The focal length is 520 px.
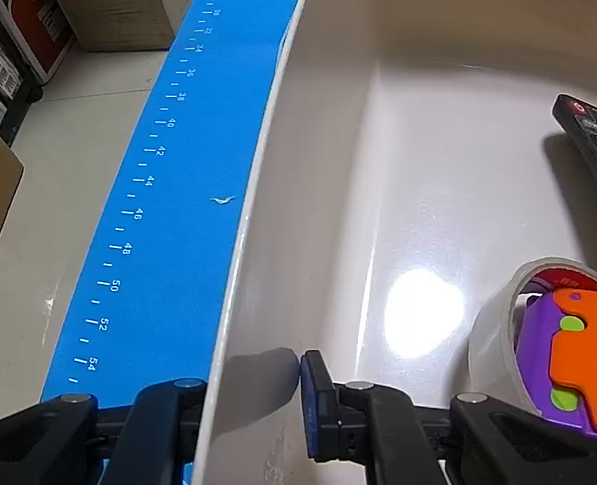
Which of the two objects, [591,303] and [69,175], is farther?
[69,175]

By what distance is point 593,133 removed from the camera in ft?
0.69

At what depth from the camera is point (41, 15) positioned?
2.955 feet

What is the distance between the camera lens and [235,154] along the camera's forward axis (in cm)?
26.1

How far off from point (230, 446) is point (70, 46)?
1.15m

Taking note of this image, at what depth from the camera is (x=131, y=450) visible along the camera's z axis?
73 millimetres

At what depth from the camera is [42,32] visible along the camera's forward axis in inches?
36.29

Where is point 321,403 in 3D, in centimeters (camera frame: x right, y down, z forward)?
(0.5, 3.3, 10.3)

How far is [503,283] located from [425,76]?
12.5cm

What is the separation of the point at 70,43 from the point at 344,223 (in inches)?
41.28

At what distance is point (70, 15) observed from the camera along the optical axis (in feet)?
3.02

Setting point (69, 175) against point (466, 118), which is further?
point (69, 175)

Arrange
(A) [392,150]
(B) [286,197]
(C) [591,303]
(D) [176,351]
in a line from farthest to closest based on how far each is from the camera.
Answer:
(A) [392,150], (D) [176,351], (C) [591,303], (B) [286,197]

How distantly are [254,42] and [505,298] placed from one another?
0.22m

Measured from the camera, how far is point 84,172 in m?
0.85

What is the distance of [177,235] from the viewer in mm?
243

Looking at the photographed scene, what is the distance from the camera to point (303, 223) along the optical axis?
153 millimetres

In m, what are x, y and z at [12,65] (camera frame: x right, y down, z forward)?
(-0.568, -0.355, 0.878)

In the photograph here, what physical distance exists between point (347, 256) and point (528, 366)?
0.288 ft

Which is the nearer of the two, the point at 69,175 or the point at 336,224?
the point at 336,224

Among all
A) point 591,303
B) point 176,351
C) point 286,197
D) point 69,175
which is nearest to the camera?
point 286,197

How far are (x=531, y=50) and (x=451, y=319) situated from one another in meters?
0.16

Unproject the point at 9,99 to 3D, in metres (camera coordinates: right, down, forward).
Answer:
(-0.573, -0.285, 0.887)
